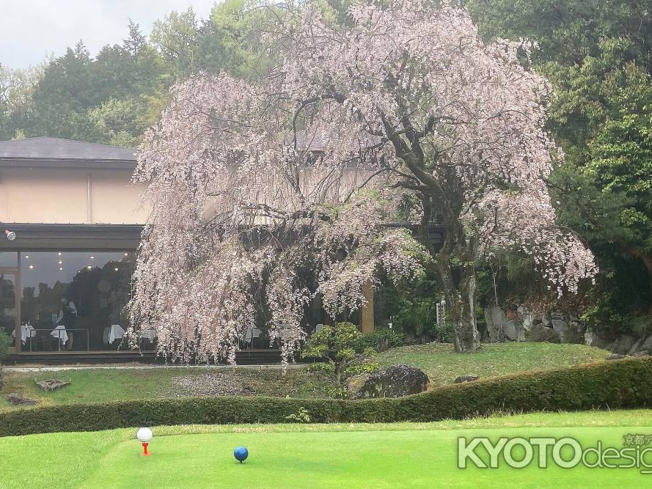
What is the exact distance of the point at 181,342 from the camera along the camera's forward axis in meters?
22.1

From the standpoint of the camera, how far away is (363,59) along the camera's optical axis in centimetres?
2178

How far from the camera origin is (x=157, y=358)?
29.0 metres

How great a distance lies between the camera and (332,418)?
16.8 metres

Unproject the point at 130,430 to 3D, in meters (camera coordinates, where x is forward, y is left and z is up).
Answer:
(15.23, 3.60, -3.42)

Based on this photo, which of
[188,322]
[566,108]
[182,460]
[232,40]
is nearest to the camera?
[182,460]

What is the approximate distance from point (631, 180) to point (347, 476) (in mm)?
20456

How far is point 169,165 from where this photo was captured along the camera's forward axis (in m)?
22.5

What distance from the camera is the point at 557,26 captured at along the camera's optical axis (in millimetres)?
33767

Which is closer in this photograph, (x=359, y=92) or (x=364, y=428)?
(x=364, y=428)

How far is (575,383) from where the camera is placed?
54.3 feet

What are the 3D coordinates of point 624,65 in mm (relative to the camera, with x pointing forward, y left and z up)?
(30493, -11009, 6600)

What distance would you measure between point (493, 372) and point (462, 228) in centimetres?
488

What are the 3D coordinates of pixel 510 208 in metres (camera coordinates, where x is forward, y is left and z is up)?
(22.26, -4.97, 0.97)

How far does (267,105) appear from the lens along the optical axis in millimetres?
22539

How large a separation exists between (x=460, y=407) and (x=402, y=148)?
8.96 metres

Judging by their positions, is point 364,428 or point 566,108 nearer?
point 364,428

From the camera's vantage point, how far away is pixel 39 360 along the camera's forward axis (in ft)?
95.4

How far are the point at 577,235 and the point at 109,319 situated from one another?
16446mm

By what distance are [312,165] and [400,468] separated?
16103mm

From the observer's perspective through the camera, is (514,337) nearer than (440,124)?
No

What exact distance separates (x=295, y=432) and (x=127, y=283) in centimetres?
1739

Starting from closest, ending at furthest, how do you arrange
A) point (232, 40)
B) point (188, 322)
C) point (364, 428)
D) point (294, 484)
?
point (294, 484) → point (364, 428) → point (188, 322) → point (232, 40)
